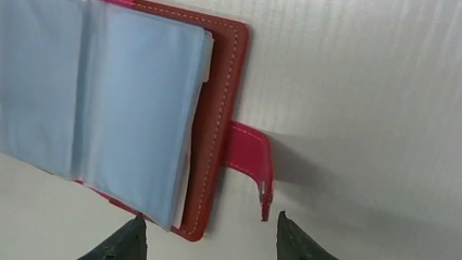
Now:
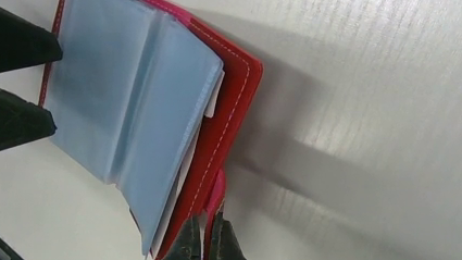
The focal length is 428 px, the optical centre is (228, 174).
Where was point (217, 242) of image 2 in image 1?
on the gripper
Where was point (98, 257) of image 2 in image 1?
[54, 253]
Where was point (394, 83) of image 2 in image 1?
[284, 24]
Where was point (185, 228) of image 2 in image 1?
on the gripper
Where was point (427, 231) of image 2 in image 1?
[338, 153]
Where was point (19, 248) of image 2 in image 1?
out of view
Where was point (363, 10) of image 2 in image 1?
out of view
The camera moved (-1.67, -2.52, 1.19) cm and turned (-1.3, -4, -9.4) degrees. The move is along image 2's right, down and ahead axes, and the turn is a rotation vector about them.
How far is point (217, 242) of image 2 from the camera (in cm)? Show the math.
Same point in image 1: it moves with the camera, so can't triangulate
Depth by eye: about 12.0 cm
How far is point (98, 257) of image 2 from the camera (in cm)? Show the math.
Same point in image 1: (54, 253)
Lens distortion: small
With the camera's turn undone = (54, 253) rotated by (1.3, 4, 9.4) degrees = (79, 215)
Parallax in y = 215 - 257 = -42 px
Pixels from centre = 215 - 174 = 41 px
Depth = (focal length * move down - pixels from centre * move ahead) / parallax = (428 * (-2.52) - 41 * 1.19) / (-42) = (-1078.56 - 48.79) / (-42) = -1127.35 / (-42) = 26.8 cm
